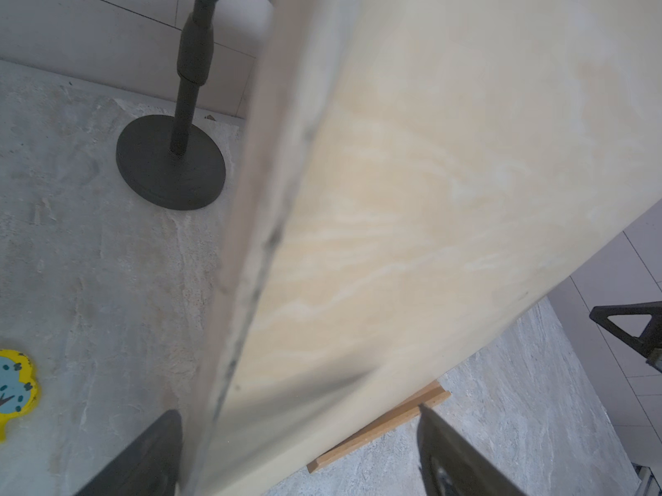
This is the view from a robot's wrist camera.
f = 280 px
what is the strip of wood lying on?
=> It's lying on the grey marbled surface, next to the lower edge of the big pale board.
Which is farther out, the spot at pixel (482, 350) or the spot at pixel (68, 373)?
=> The spot at pixel (482, 350), I'd say.
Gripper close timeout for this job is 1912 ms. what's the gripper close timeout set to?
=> The gripper close timeout is 1912 ms.
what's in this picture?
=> A pale wooden board fills much of the view above a grey marbled surface, with a round-based dark stand, a strip of wood, a yellow and blue item and dark gripper fingers around it.
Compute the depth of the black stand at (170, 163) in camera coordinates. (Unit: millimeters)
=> Depth: 289 mm.
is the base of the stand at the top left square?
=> No, that base is round.
